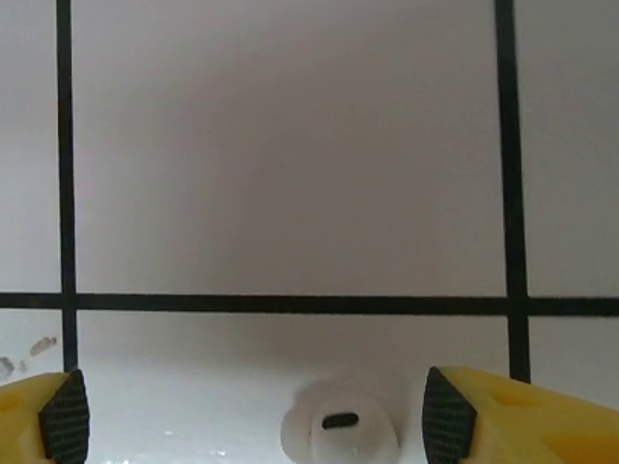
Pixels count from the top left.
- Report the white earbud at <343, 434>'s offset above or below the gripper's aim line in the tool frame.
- The gripper should go 3.0cm down.
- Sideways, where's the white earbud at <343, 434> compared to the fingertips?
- Close to 1.9cm to the right.
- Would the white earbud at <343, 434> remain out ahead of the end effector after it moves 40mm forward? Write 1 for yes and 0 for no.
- 0
